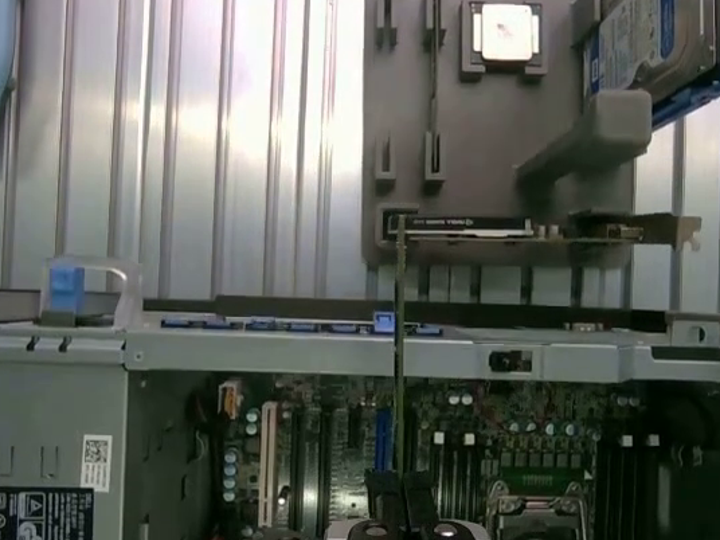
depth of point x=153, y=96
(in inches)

16.2 inches

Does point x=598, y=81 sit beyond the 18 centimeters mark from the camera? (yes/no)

Yes

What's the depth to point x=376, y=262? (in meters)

0.404 meters

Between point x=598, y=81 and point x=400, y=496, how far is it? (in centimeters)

35.4 centimeters

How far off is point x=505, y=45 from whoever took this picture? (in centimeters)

39.5 centimeters

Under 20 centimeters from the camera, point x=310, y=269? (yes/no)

No

